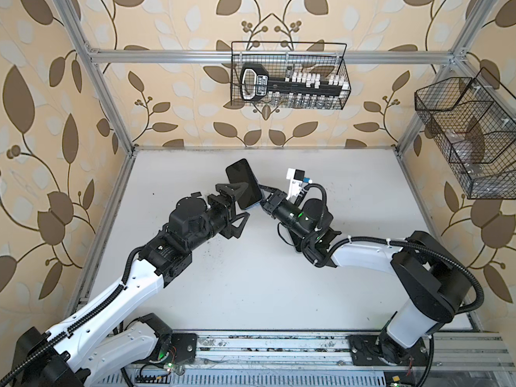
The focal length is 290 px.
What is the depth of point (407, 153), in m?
1.230
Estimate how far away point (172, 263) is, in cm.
53.4
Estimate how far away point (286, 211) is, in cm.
72.2
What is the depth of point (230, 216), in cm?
64.3
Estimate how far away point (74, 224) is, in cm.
89.6
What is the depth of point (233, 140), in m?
1.239
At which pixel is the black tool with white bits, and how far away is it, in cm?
(298, 88), 83.9 cm
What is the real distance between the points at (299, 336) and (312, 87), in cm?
70.2
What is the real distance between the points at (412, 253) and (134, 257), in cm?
51.3
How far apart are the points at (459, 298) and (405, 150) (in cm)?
89.4
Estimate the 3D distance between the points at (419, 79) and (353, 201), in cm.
48.7
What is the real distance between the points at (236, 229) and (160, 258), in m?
0.214
